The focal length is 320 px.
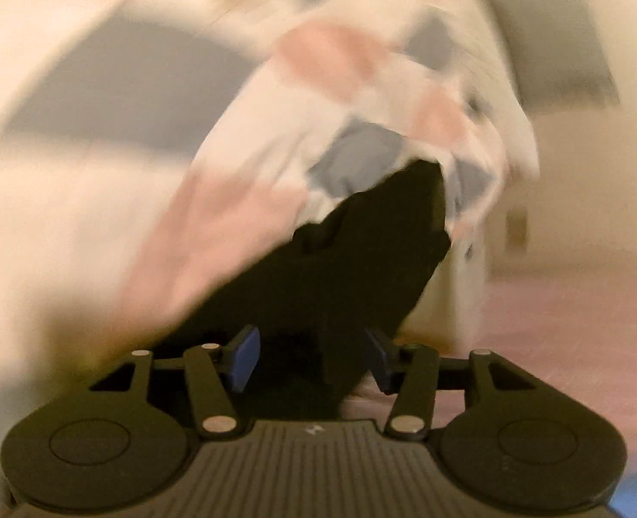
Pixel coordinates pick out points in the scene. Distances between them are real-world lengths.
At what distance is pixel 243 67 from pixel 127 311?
182 mm

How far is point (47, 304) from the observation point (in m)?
0.11

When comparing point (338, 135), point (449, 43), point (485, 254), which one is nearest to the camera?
point (338, 135)

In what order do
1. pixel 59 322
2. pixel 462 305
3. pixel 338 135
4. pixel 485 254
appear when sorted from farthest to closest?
pixel 485 254, pixel 462 305, pixel 338 135, pixel 59 322

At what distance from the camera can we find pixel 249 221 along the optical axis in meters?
0.21

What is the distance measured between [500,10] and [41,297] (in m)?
1.03

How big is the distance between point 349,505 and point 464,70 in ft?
1.90

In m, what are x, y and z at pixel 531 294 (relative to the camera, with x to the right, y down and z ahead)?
(0.812, 0.137, 1.029)

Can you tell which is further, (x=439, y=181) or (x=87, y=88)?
(x=439, y=181)

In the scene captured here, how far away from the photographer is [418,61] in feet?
1.16

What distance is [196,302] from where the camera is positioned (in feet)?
0.58

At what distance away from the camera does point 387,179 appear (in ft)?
1.21

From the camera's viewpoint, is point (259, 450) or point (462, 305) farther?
point (462, 305)

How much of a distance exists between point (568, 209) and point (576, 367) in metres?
0.55

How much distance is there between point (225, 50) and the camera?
186mm

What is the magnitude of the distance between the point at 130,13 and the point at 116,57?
0.04 metres

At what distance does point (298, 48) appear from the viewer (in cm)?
25.7

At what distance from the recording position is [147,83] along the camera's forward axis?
145 mm

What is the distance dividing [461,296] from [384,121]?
596 millimetres

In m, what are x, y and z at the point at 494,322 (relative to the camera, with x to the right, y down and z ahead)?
(0.617, 0.225, 0.998)

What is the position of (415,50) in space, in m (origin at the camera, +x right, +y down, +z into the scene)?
(0.127, -0.272, 0.343)

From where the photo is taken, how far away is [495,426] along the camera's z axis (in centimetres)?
5.5

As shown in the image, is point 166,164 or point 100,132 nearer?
point 100,132
